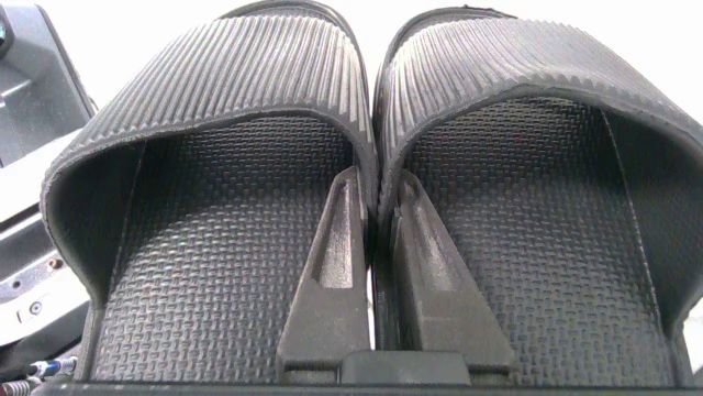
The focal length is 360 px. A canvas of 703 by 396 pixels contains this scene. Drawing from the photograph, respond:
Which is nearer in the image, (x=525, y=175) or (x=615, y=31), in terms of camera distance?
(x=525, y=175)

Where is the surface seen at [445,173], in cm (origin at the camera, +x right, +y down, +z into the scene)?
(3.4, -0.9, 12.8)

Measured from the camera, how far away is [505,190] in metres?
0.127

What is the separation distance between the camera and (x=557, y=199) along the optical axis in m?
0.125

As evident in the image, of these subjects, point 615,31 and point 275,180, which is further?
point 615,31

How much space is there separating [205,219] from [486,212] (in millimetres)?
95

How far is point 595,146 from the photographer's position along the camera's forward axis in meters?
0.131

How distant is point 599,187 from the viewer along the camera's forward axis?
126 mm

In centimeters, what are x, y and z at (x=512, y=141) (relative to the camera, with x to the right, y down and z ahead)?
(6.0, -2.1, 13.3)

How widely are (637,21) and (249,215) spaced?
41.6 centimetres

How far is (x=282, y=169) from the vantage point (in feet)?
0.419

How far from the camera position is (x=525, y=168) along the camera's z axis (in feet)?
0.428

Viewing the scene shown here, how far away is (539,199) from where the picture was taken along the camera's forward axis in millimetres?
125

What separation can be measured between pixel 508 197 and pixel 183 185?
11.4 centimetres

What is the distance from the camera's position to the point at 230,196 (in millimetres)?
127
